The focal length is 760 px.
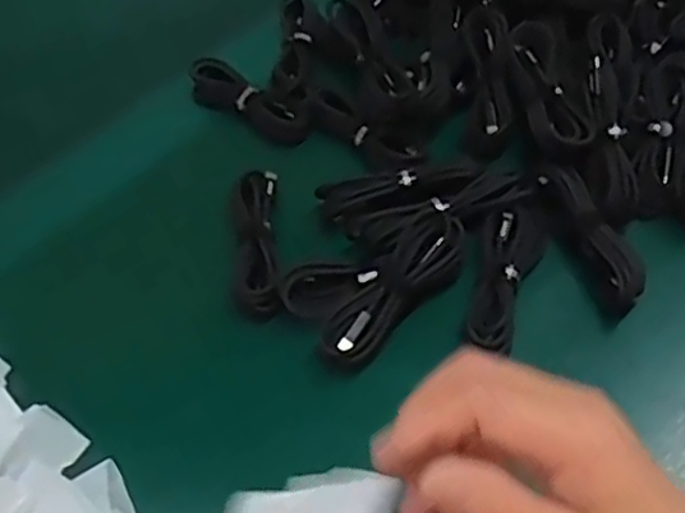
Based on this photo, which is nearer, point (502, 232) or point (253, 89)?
point (502, 232)

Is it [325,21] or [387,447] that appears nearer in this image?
[387,447]

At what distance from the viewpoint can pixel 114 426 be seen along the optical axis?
454mm

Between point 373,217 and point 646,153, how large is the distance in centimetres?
18.0

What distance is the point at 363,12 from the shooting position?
58.4 cm

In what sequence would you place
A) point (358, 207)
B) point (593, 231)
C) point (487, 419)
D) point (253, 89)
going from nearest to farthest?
point (487, 419) → point (593, 231) → point (358, 207) → point (253, 89)

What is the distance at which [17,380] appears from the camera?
473 millimetres

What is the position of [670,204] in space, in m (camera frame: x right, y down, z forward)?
(0.208, -0.033, 0.470)

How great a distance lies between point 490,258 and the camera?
0.460m

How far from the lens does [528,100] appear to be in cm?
50.7

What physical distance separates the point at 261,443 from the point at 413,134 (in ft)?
0.753

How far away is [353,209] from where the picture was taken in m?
0.501

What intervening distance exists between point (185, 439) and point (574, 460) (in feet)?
0.859

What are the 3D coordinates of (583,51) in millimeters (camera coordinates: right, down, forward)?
(172, -146, 533)

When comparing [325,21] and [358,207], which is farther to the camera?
[325,21]

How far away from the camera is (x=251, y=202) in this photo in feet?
1.669

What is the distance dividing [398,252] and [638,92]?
20.6 centimetres

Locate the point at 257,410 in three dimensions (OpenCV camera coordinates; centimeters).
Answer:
(-5.0, 9.1, 45.4)

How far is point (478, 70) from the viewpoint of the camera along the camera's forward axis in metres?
0.539

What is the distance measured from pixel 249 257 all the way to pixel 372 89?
6.16 inches

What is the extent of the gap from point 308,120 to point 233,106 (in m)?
0.065

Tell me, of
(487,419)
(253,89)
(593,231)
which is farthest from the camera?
(253,89)

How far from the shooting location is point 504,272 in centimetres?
45.0
